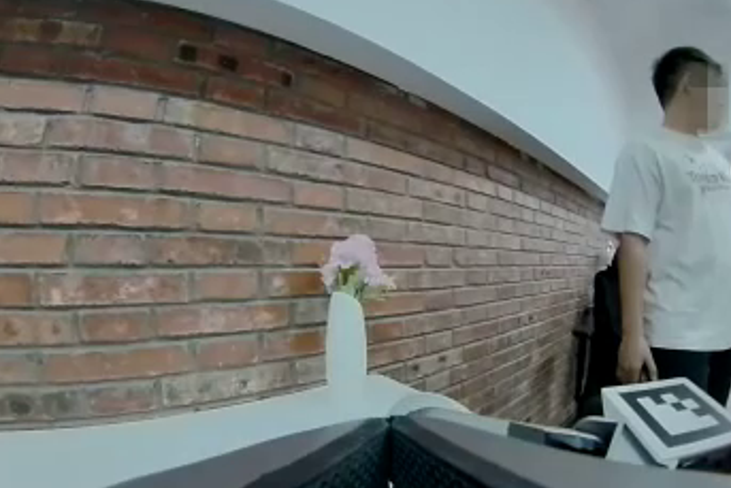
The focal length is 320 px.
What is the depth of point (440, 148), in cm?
84.3
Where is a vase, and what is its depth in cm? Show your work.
Pixel: (346, 344)
Opposite edges: (346, 293), (346, 388)
Apparent size = 388 - 293 = 95 px
Physical size ≈ 17.1 cm
Distance from the camera = focal length * physical size / apparent size = 320 * 17.1 / 95 = 57.6 cm
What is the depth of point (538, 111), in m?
0.957
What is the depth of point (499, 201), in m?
1.044
